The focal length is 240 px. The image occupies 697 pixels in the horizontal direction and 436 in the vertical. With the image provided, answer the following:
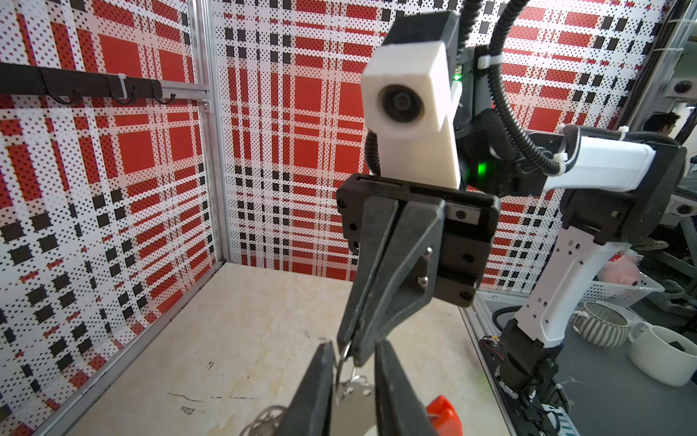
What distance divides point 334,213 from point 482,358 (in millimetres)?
502

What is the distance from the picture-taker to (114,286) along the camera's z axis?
483 millimetres

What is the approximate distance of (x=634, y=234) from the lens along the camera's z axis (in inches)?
12.32

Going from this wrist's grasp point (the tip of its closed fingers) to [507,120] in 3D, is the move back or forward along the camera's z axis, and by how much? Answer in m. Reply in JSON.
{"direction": "forward", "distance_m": 0.100}

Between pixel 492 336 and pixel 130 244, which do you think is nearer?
pixel 130 244

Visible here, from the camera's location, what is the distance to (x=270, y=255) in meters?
0.810

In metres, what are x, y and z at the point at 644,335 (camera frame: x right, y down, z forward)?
(0.686, 0.265, 0.577)

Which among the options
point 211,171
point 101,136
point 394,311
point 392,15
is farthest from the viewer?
point 211,171

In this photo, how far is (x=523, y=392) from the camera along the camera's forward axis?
45.3 cm

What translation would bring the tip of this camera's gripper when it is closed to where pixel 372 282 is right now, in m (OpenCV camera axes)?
(0.010, -0.021, 0.024)

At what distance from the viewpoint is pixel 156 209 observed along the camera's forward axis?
1.790 feet

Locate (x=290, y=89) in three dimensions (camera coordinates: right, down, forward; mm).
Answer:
(-161, -297, 620)

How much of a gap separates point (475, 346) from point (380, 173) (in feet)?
1.928

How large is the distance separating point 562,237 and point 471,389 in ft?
1.076

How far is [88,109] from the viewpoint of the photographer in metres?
0.383

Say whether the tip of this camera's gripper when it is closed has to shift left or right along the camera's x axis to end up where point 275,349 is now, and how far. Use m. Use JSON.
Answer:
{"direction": "left", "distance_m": 0.165}

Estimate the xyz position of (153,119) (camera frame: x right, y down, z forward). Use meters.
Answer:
(-0.408, -0.183, 0.498)

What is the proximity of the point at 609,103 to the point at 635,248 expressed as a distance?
0.450 metres

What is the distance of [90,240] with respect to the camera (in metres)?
0.423

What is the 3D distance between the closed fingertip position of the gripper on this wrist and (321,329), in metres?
0.528

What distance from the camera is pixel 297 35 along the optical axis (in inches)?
22.63

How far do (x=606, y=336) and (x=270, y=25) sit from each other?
1.065m

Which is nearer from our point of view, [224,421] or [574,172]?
[574,172]

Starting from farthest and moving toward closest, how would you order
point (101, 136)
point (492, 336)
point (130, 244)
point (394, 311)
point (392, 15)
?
point (492, 336) → point (392, 15) → point (130, 244) → point (101, 136) → point (394, 311)

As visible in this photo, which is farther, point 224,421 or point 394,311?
point 224,421

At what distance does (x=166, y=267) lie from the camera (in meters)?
0.598

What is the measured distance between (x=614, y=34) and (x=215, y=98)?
93.4cm
